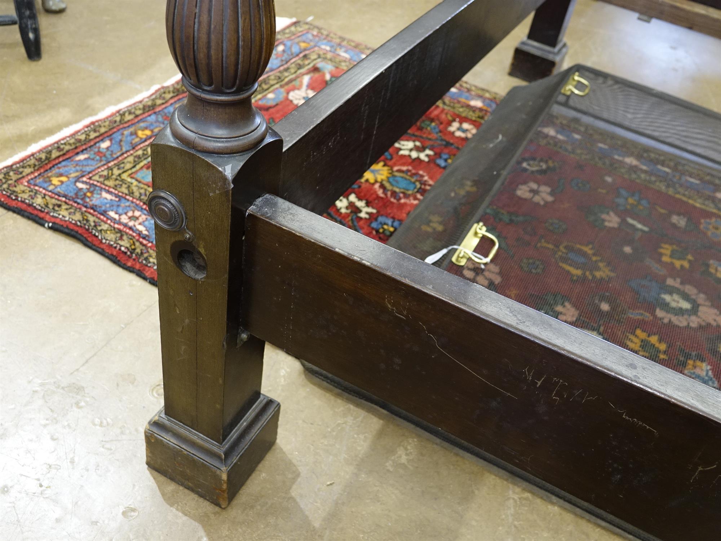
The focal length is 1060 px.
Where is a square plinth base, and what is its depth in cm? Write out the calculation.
Pixel: (211, 455)
Edge pixels: (147, 465), (274, 439)
Span in pixels = √((274 − 147)² + (465 − 439)²) = 130 px
Actual span ≈ 13.8 cm
Distance from the camera = focal length × actual span / span in pixels = 1060 × 13.8 / 130 = 112.5 cm
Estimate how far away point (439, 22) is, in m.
1.215
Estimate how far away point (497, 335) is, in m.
0.911
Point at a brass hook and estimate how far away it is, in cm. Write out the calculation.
Pixel: (472, 245)
Edge pixels: (455, 264), (488, 232)
Span in pixels = √((488 − 455)² + (264 − 232)²) = 46 px
Actual span ≈ 5.7 cm
Distance from the camera = focal length × actual span / span in pixels = 1060 × 5.7 / 46 = 131.3 cm
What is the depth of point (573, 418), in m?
0.933
